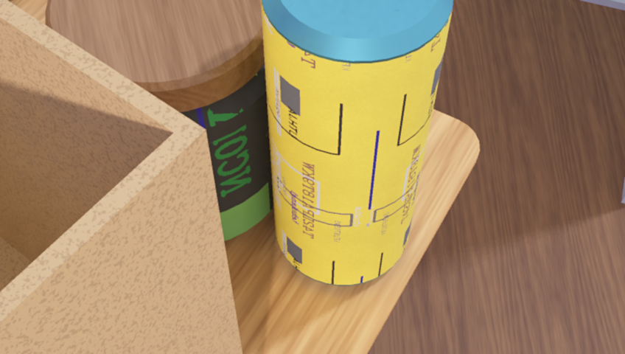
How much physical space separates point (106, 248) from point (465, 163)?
0.770 ft

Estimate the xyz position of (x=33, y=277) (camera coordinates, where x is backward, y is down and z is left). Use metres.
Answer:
(-0.137, 0.016, 0.045)

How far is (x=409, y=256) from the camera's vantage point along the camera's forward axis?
33.3 centimetres

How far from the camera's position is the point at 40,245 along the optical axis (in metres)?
0.297

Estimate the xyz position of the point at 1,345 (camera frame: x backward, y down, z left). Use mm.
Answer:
(-136, 27, 50)

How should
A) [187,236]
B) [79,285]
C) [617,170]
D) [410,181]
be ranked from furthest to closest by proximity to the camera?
[617,170]
[410,181]
[187,236]
[79,285]

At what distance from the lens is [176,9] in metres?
0.273

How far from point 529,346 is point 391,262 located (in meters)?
0.849

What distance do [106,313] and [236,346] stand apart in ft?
0.254

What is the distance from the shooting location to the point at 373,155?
0.253 meters

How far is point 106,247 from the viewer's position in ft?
0.483

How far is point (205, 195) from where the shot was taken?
168mm

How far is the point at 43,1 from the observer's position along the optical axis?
0.413 metres

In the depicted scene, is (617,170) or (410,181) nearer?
(410,181)

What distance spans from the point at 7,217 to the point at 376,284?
13.8cm

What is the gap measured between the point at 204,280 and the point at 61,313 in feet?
0.157

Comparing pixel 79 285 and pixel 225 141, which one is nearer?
pixel 79 285

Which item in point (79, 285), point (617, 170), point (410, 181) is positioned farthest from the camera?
point (617, 170)

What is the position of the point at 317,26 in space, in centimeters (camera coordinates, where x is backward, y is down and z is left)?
(-21.9, -3.9, -0.1)

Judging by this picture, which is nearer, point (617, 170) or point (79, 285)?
point (79, 285)

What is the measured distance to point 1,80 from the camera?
0.648ft

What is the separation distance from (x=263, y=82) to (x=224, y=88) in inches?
0.72

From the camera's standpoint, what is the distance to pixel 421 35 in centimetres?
22.0
